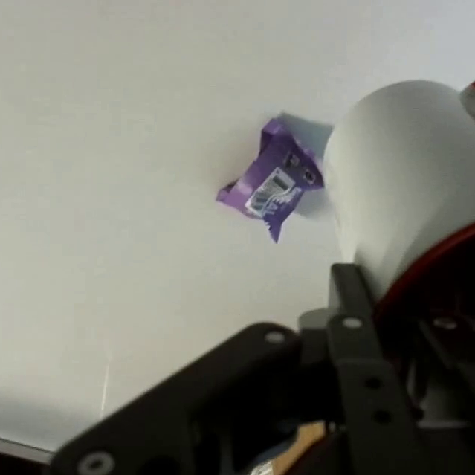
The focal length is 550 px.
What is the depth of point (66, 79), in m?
0.268
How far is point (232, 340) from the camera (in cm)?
12.0
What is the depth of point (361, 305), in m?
0.139
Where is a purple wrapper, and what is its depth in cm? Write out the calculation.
Location: (282, 175)
Endpoints: (249, 217), (301, 146)
Apparent span = √((301 − 249)² + (217 − 146)²) = 88 px
Real span ≈ 4.8 cm
Distance from the camera = focal length × real span ÷ apparent span = 550 × 4.8 ÷ 88 = 30.0 cm
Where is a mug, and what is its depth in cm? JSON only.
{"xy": [437, 177], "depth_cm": 15.3}
